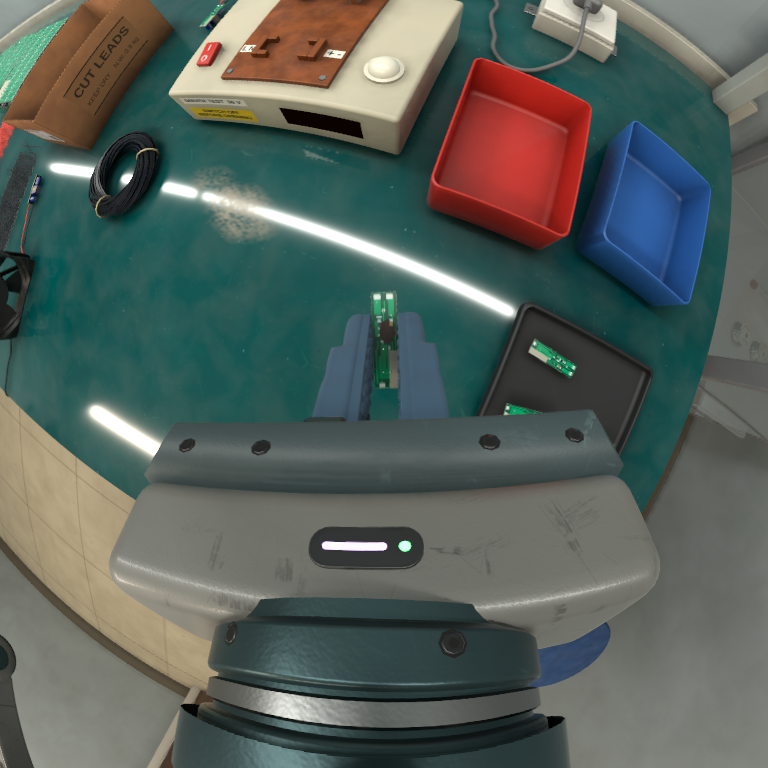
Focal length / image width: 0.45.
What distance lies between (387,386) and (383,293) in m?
0.043

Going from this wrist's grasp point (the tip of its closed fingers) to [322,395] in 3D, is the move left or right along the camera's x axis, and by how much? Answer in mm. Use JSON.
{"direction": "left", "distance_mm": 20}

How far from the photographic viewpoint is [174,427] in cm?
8.0

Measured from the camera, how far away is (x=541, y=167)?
241 mm

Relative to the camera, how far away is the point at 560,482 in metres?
0.061

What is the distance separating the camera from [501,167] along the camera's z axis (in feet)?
0.798

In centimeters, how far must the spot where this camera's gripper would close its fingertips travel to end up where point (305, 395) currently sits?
14.2

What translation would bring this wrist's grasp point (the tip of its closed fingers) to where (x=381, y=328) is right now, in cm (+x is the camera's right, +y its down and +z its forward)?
(-0.2, -0.1, -0.6)

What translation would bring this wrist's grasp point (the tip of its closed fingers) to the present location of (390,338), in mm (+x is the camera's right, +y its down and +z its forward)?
(2, 4, -5)

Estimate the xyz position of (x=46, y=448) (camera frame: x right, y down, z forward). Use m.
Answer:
(-1.764, 0.337, 1.175)

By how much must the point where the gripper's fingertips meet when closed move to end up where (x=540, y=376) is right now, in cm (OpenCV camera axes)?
(12.9, 1.8, 10.5)

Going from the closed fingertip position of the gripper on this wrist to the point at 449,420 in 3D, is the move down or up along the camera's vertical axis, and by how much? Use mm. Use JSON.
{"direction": "down", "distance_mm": 33}

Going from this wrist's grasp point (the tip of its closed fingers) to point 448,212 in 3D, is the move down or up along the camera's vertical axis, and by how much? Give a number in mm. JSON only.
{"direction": "up", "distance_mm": 110}

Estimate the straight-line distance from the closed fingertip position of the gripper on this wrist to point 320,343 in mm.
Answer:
126

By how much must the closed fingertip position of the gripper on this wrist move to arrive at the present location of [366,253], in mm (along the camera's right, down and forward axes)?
(-15, -80, 101)

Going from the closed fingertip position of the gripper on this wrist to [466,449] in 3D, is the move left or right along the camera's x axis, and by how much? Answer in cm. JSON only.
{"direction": "right", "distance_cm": 1.6}

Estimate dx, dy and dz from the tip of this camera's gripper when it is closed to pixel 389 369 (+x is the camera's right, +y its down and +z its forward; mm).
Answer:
(2, 18, -3)

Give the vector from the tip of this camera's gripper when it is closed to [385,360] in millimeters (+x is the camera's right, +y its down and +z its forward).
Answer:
(0, 14, -4)
